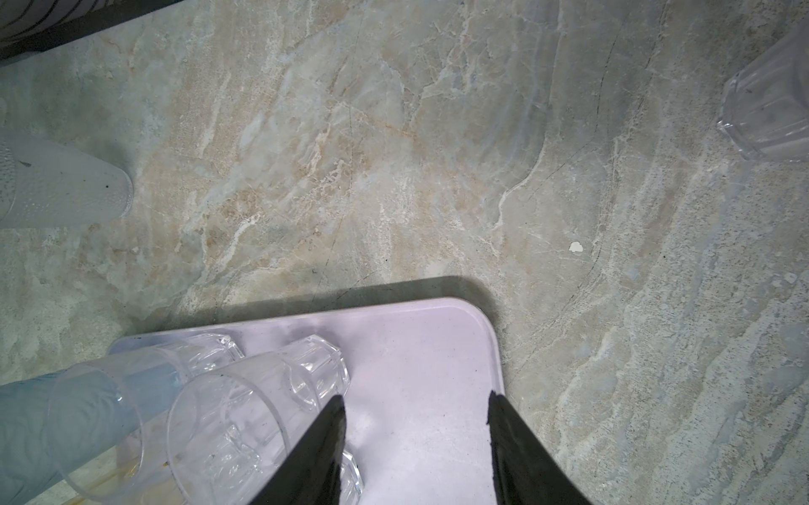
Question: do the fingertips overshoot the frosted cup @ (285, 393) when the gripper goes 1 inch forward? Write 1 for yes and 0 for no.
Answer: 0

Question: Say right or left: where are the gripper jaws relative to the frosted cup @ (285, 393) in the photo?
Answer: right

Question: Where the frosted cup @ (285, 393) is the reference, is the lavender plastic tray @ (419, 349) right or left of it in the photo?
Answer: right

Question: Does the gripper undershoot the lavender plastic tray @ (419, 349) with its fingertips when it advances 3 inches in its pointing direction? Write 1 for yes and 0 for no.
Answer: 1

